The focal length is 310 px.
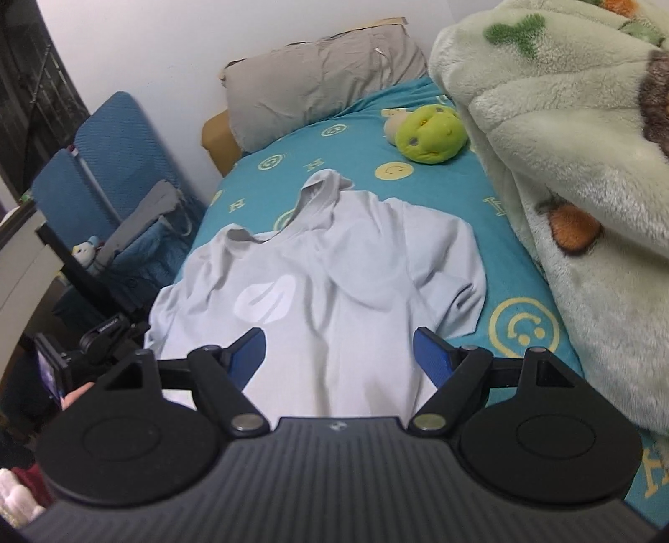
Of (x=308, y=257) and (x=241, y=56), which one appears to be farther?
(x=241, y=56)

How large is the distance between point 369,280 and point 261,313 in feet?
0.478

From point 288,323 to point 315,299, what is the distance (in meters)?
0.042

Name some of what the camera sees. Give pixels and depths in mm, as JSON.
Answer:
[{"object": "pale shirt", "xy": [335, 276], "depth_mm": 347}]

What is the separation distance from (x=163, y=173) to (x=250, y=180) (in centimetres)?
60.1

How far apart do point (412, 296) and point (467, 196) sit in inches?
8.80

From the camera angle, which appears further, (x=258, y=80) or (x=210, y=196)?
(x=210, y=196)

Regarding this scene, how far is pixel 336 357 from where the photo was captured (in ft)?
0.958

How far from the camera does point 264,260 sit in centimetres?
46.4

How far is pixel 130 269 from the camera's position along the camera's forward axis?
2.905 feet

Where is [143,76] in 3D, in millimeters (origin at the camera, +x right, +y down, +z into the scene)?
(-782, -730, 890)

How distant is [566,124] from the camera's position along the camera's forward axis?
12.9cm

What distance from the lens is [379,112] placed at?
0.815 metres

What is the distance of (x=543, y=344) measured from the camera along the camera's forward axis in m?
0.225

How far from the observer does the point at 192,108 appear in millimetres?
1020

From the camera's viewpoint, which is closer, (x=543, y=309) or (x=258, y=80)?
(x=543, y=309)

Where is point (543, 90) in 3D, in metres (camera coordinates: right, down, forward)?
(0.125, -0.104, 0.139)

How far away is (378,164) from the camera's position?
1.900ft
